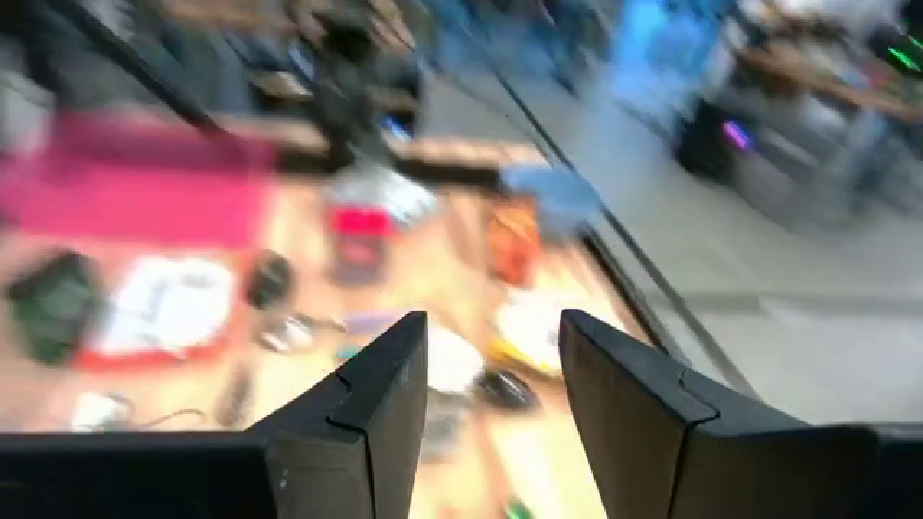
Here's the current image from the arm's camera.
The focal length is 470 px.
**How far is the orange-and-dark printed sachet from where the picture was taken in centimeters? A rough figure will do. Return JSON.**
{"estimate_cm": 57}

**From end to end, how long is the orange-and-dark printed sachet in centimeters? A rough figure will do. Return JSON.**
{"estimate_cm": 11}

